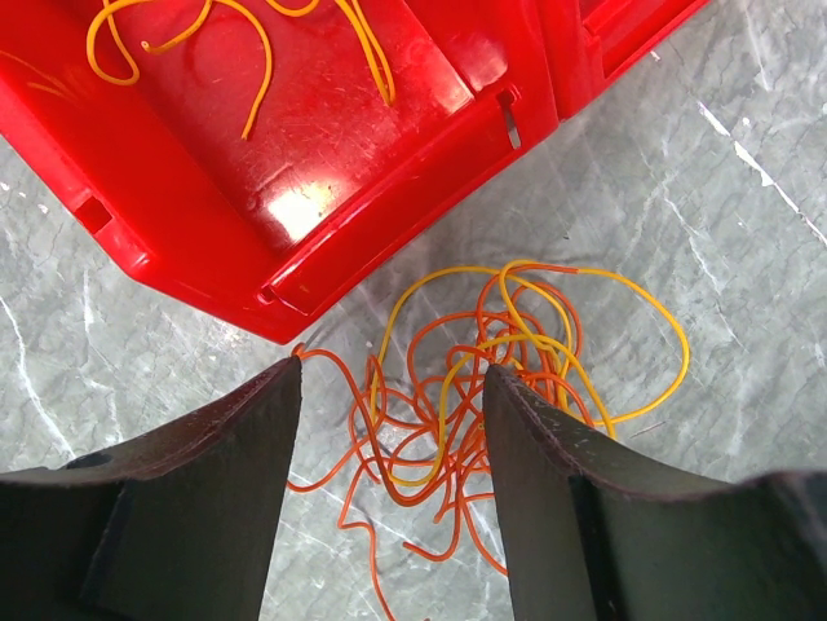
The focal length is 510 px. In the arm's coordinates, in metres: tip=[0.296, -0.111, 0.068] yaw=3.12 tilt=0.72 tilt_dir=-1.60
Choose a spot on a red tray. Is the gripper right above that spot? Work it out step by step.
Red tray: pixel (260, 229)
Going straight down, the gripper lands at: (396, 334)
Offset right in the picture ≈ -0.053 m
Offset up in the picture ≈ 0.042 m
Picture right, in the arm's axes = (cos(yaw), sin(yaw)) = (cos(3.12), sin(3.12)) = (-1.000, 0.022)
Picture up, in the arm's axes = (-sin(yaw), cos(yaw)) = (-0.022, -1.000)
Move = offset right × picture right + offset up × picture up = -0.053 × (-1.000, 0.022) + 0.042 × (-0.022, -1.000) = (0.052, -0.043) m
New position = tip + move = (0.296, -0.111) + (0.052, -0.043) = (0.348, -0.154) m
Length of the move = √(0.052² + (-0.043)²) = 0.067 m
Lined up (within 0.02 m)? 0.067 ≥ 0.02, so no
